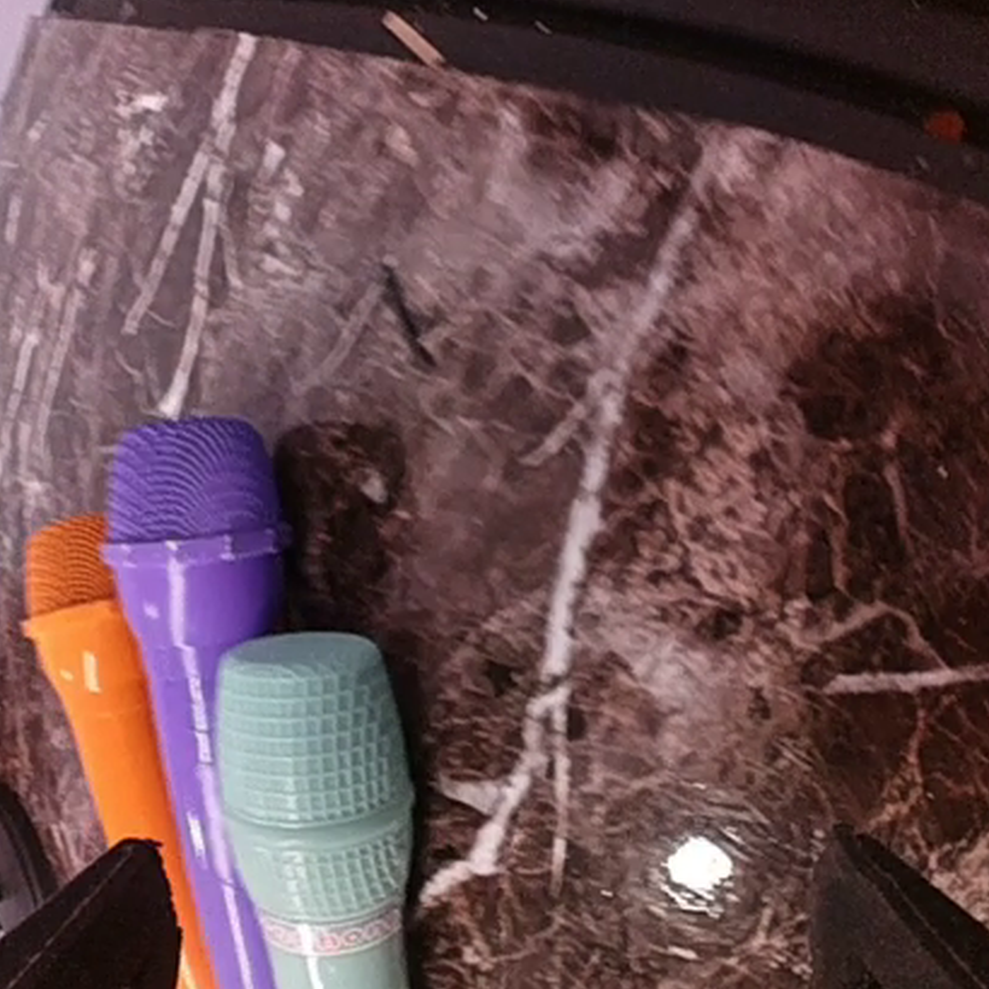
The green microphone @ (307, 724) gets reached by a sideways scan starting at the image centre if the scan goes which way, right or left?
left
Is less or more of the orange microphone @ (83, 635) found on the photo's left half than on its right half?
more
If the photo is rotated 180 degrees, on which side of the orange microphone @ (83, 635) does the green microphone @ (307, 724) appear, right or left?
left
